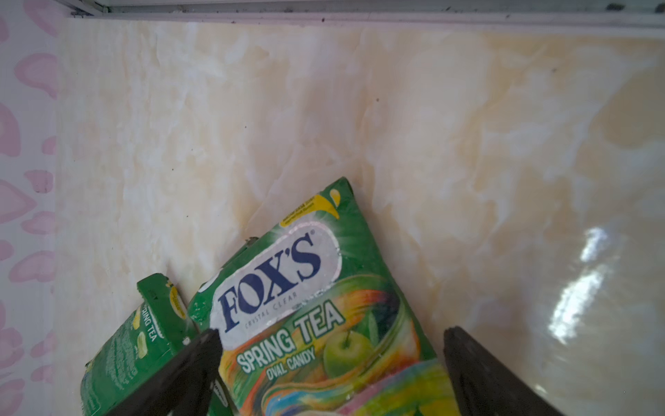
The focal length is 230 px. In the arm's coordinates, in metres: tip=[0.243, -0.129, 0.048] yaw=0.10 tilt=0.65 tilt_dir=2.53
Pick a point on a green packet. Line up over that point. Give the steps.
Green packet: pixel (287, 274)
Going straight down, the gripper lands at: (344, 324)
Gap right in the image ≈ -0.031 m
Gap up in the image ≈ 0.017 m
Image right, in the arm's axes = (cos(yaw), sin(yaw)) = (cos(0.10), sin(0.10)) = (0.995, 0.100)
Image up, in the arm's axes = (-sin(yaw), cos(yaw)) = (-0.100, 0.995)
Move = gap right * image right + gap up * image up = -0.031 * (0.995, 0.100) + 0.017 * (-0.100, 0.995) = (-0.033, 0.014) m
New position = tip + move = (0.243, -0.129) + (-0.033, 0.014) = (0.210, -0.115) m
Length of the move = sqrt((-0.033)^2 + 0.014^2) = 0.036 m
Lined up already (within 0.02 m)? 0.036 >= 0.02, so no
